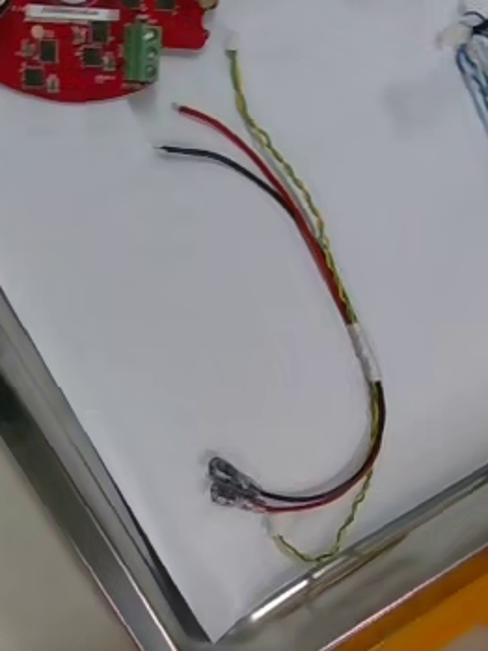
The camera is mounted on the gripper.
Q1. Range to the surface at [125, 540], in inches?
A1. 10.2 in or so.

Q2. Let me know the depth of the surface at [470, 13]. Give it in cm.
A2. Estimated at 27.9 cm.

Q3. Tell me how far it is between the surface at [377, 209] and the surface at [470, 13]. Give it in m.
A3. My estimate is 0.075 m.

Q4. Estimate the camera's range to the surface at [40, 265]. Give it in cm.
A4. 23.9 cm.

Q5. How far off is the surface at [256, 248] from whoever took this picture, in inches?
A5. About 10.4 in from the camera.

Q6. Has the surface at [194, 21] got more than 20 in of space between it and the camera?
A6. No.

